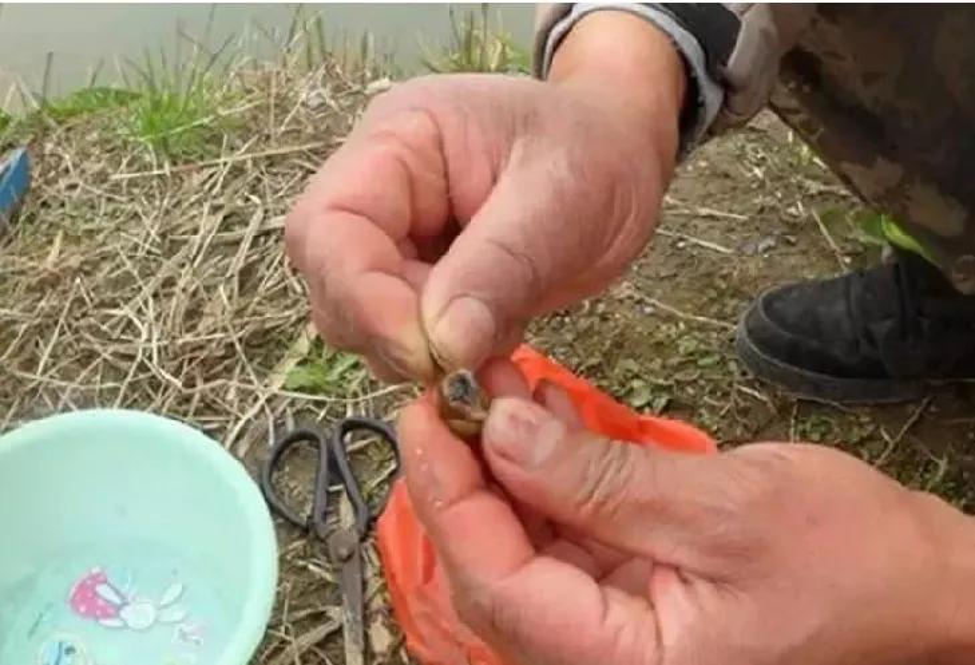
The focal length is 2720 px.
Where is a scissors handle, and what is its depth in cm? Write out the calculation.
Position in the image: (324, 474)
Edges: (281, 517), (383, 422)
Span in the image = √((383 − 281)² + (517 − 422)²) = 139 px
Actual span ≈ 8.5 cm
Distance = focal length × actual span ÷ span in the image = 2720 × 8.5 ÷ 139 = 166.3 cm
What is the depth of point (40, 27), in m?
2.120
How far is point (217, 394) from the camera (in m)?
1.732
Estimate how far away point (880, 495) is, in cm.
122.6
